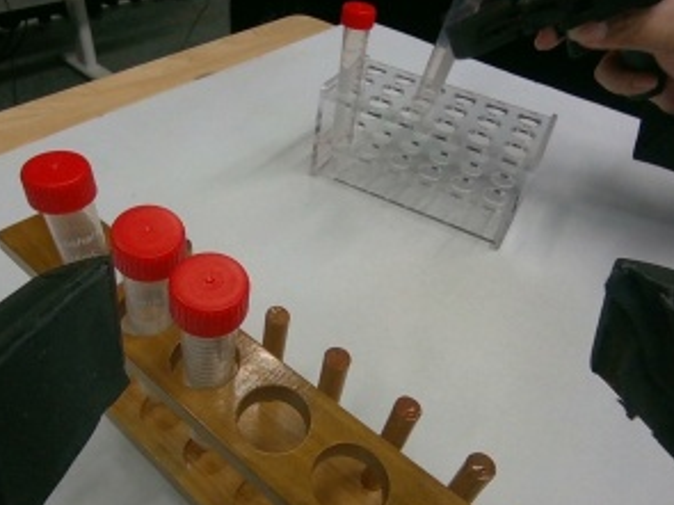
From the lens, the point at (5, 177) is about 0.345 m away.
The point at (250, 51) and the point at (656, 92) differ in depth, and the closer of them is the point at (656, 92).
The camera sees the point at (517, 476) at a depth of 0.239 m.
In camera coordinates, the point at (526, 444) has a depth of 0.252 m.
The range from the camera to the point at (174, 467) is 0.203 m.
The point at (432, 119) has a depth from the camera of 0.346 m.
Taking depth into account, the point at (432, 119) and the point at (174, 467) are 0.267 m apart.
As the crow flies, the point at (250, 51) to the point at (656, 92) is 0.433 m.
